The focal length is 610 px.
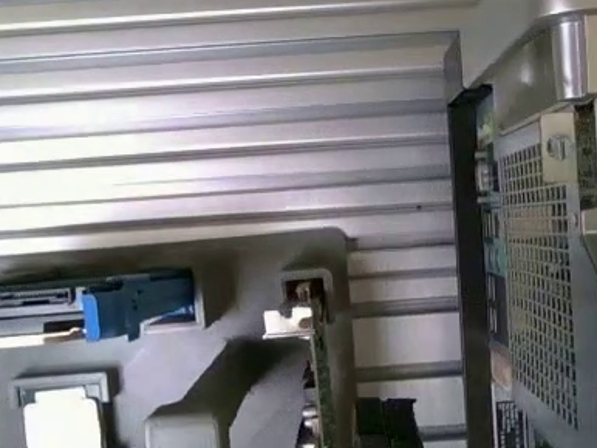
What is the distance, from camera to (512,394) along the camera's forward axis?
0.297 meters

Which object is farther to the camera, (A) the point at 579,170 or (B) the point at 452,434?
(B) the point at 452,434

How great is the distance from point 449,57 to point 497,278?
0.124 m

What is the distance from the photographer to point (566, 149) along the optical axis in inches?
8.04

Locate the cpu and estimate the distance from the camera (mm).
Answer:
(64, 425), 345 mm

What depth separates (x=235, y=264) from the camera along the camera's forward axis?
1.173ft

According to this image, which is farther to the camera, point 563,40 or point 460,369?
point 460,369

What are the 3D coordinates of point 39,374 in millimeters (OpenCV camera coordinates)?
(-151, 88, 360)

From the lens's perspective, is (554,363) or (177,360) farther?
(177,360)

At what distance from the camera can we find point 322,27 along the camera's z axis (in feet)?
1.174

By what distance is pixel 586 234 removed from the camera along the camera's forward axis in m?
0.203

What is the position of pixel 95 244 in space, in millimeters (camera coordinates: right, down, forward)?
(-120, 13, 366)

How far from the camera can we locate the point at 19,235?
0.370 metres

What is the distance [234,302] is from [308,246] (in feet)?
0.177

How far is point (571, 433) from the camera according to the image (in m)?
0.220

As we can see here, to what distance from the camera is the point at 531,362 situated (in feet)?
0.873

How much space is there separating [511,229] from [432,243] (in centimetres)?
7.4

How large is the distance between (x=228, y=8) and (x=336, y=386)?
231 mm
